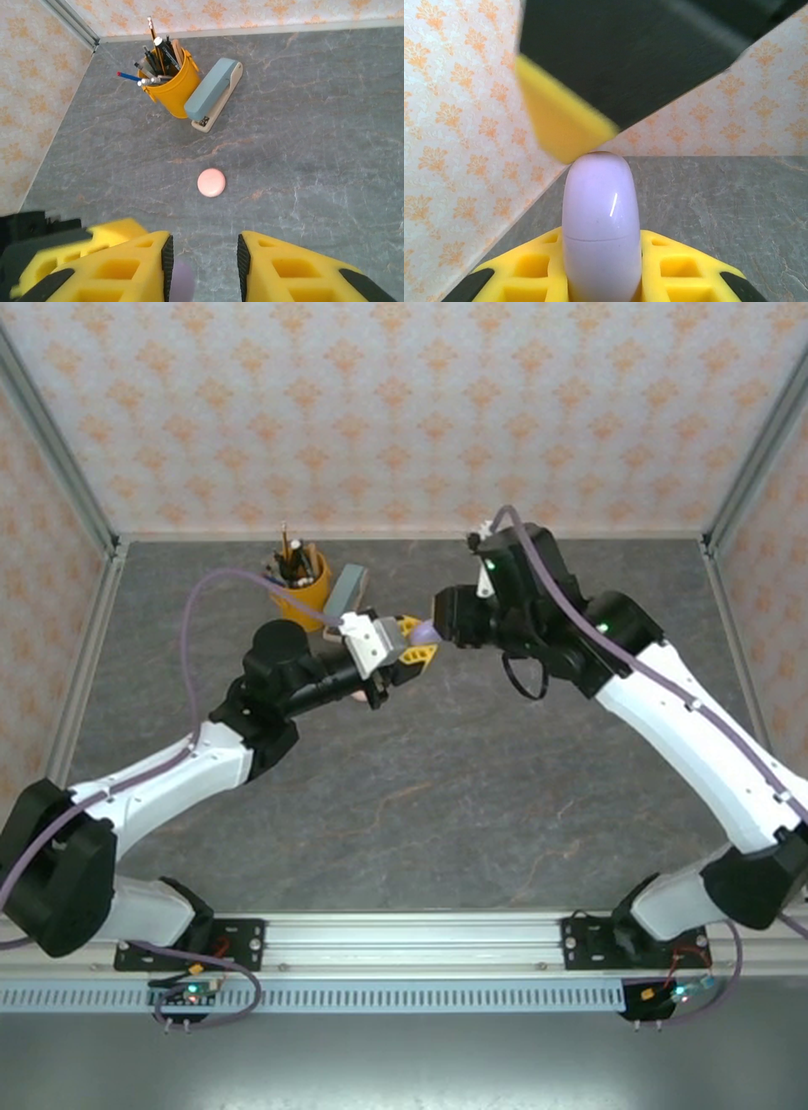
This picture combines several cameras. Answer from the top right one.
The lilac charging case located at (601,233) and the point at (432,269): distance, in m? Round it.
0.57 metres.

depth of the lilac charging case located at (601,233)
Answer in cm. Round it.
6 centimetres.

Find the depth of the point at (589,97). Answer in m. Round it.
0.06 metres.

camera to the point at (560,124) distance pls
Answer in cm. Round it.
7 centimetres.

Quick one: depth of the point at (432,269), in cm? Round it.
48 centimetres.

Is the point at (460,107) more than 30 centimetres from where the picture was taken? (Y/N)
Y.

